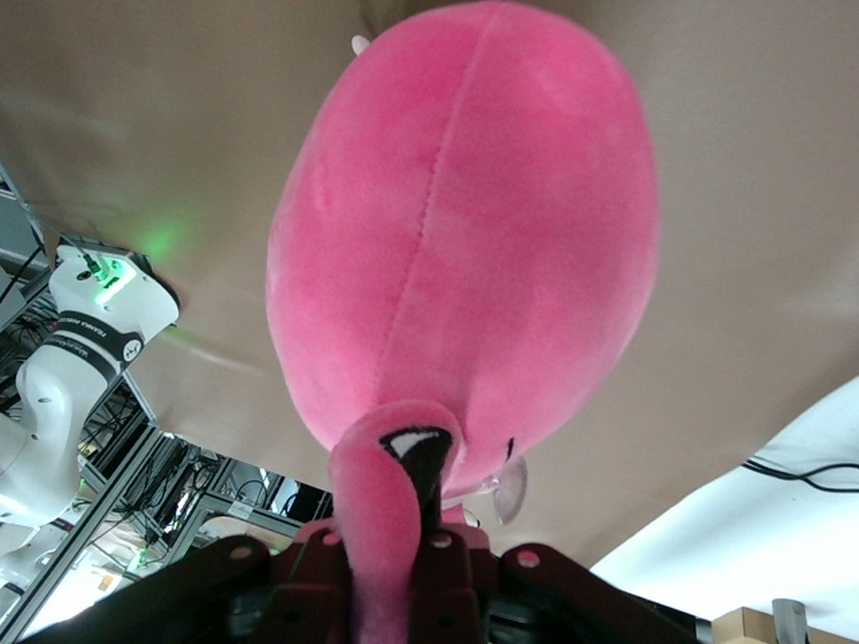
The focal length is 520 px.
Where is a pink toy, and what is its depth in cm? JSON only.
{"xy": [463, 240], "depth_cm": 14.9}
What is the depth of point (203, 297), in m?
0.887
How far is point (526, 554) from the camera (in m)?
0.112
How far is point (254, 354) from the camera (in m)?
0.984
